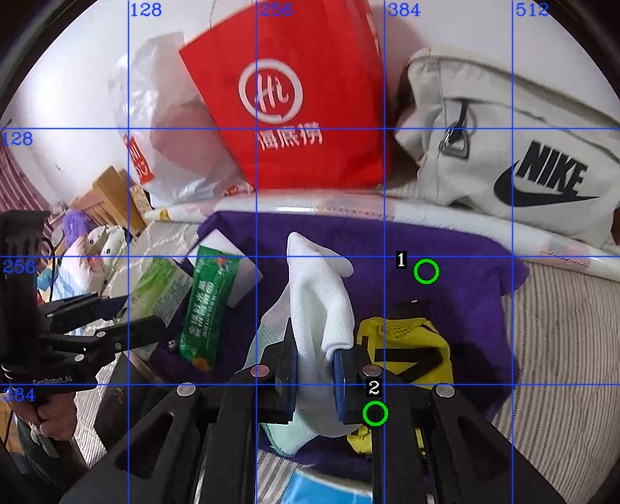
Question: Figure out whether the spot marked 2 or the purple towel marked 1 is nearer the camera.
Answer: The spot marked 2.

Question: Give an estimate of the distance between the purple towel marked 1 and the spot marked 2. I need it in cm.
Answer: Roughly 16.2 centimetres.

